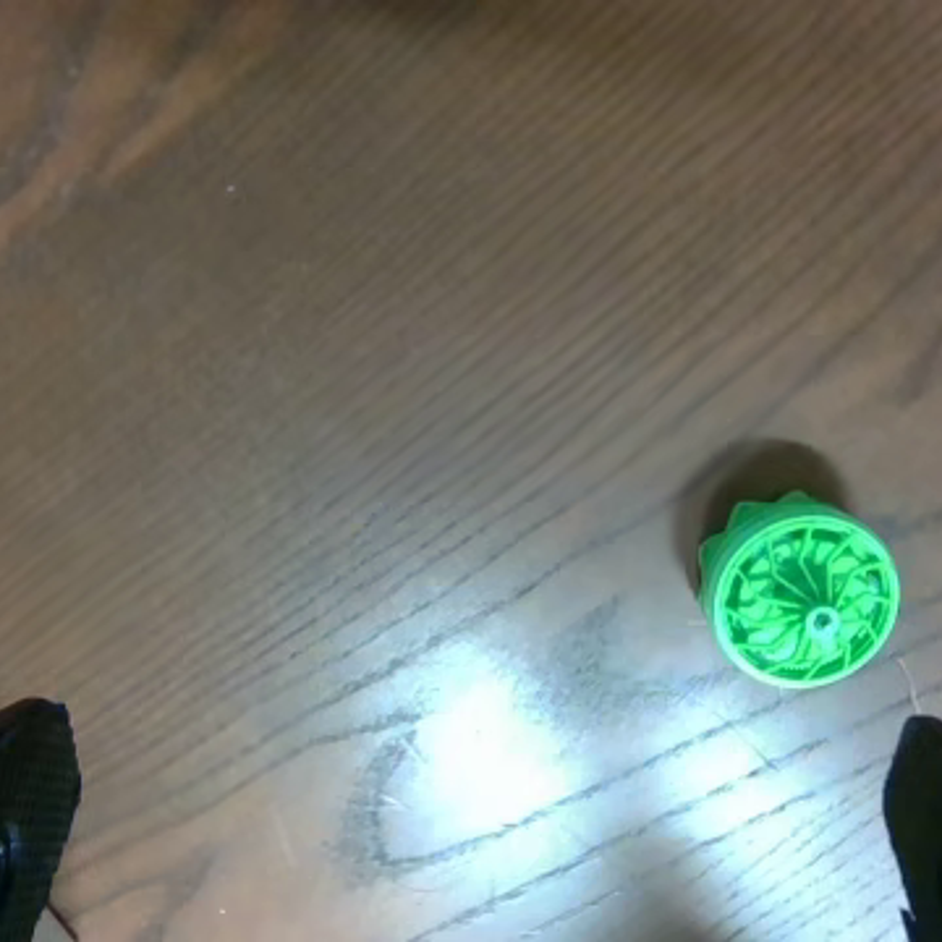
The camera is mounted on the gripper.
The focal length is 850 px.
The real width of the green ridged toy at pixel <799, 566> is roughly 5.3 centimeters.
